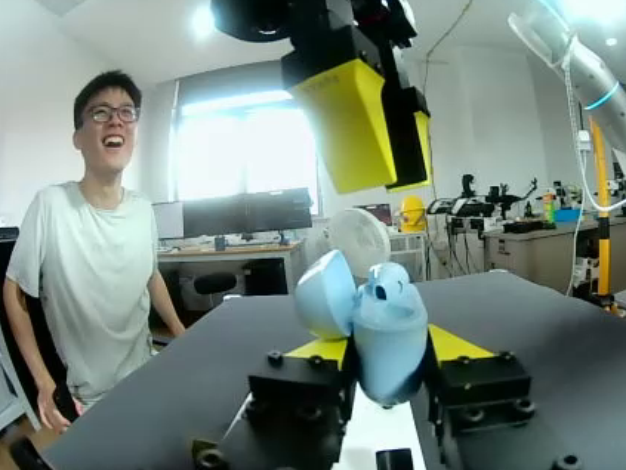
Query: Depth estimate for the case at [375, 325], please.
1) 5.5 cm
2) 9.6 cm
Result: 2) 9.6 cm
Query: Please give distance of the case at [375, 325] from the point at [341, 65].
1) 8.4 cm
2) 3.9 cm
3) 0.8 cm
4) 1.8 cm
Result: 1) 8.4 cm
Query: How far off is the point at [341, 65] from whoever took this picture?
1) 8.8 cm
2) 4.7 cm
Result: 1) 8.8 cm
